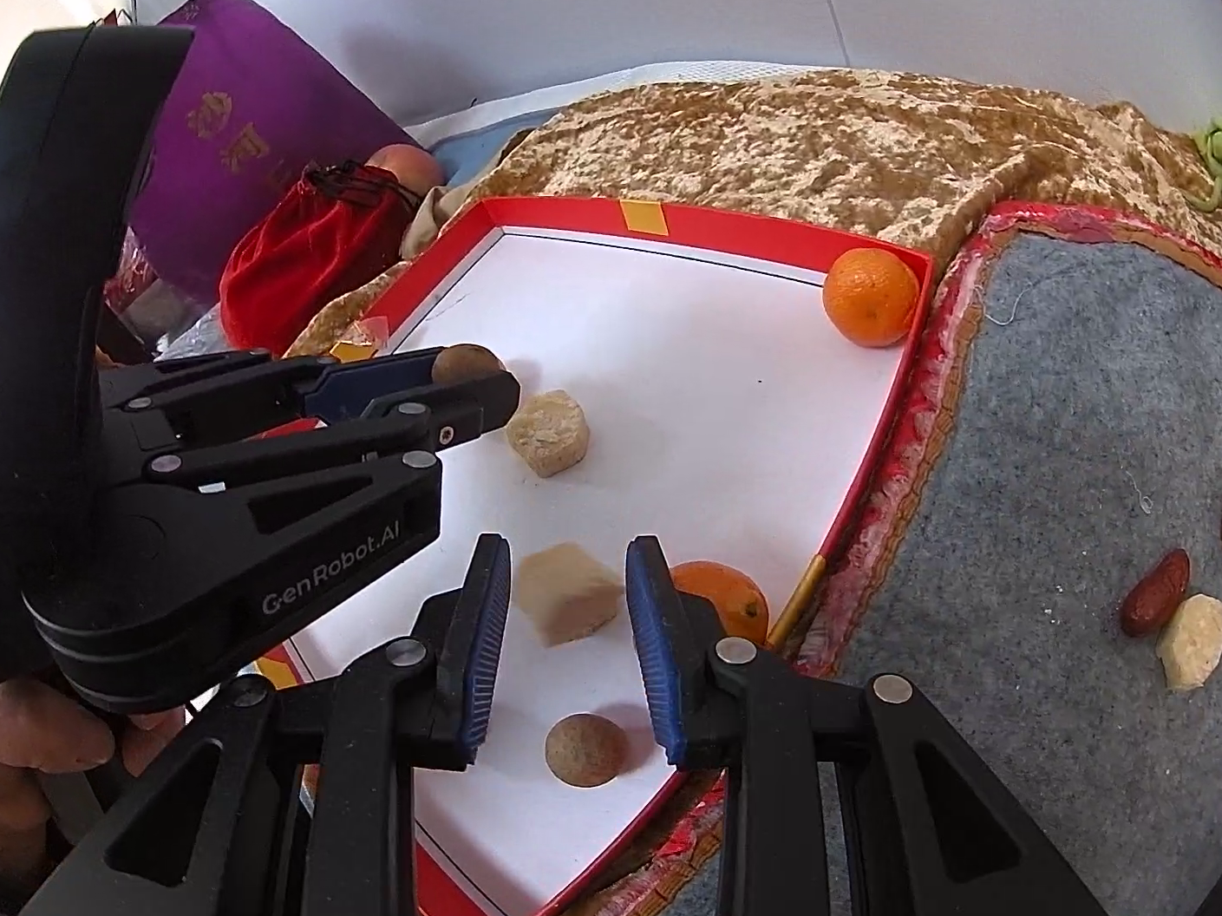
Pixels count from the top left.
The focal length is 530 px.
If the picture were mirrored top-to-bottom, would the red pouch then sit nearer the bottom edge than the brown round fruit at 588,750?
yes

Starting a slow upward pan at the bottom of the picture, which would a viewer see before the other: the red pouch or the brown round fruit at 588,750?
the brown round fruit

If the arm is centered on the brown round fruit at 588,750 and needs to be centered on the red pouch, does it move left or right in the camera view?
left

Would a robot that believes the pale chunk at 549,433 is further left than the red pouch in this view be mistaken?
yes

Someone says the red pouch is nearer to the camera than the pale chunk. Are they right?
no

